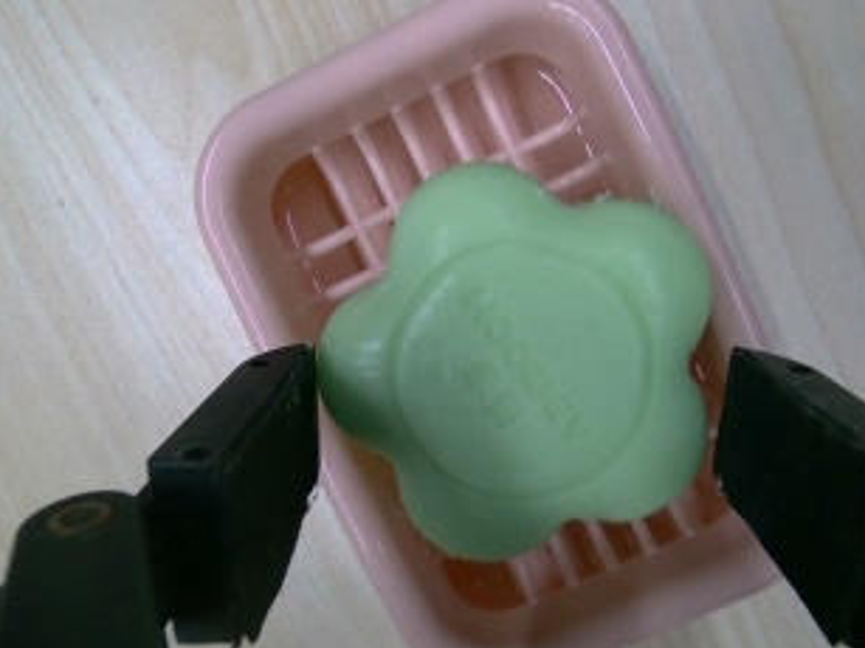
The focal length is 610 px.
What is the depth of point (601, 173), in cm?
11.9
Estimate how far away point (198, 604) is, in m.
0.07
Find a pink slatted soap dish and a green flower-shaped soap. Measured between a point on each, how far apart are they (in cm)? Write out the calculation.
Pink slatted soap dish: at (271, 170), depth ≈ 11.9 cm
Green flower-shaped soap: at (525, 381), depth ≈ 9.3 cm
Gap across the image ≈ 6.1 cm
Depth gap = 11.9 - 9.3 = 2.6 cm
Total distance = √(gap across the image² + depth gap²) = √(6.1² + 2.6²) = 6.6 cm
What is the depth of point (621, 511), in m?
0.10
